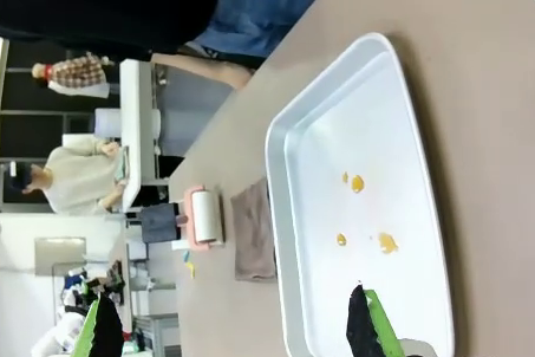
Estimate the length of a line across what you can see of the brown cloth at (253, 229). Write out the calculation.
Actual span ≈ 16.0 cm
Edge pixels: (251, 186), (256, 281)
Apparent span = √((256 - 251)² + (281 - 186)²) = 95 px
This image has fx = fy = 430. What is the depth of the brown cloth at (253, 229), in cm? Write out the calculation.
Depth = focal length × actual span / apparent span = 430 × 16.0 / 95 = 72.4 cm
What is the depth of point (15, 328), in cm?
460.7
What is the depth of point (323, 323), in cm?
52.8
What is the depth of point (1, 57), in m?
5.50
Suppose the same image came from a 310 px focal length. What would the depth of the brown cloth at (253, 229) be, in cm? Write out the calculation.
Depth = focal length × actual span / apparent span = 310 × 16.0 / 95 = 52.2 cm
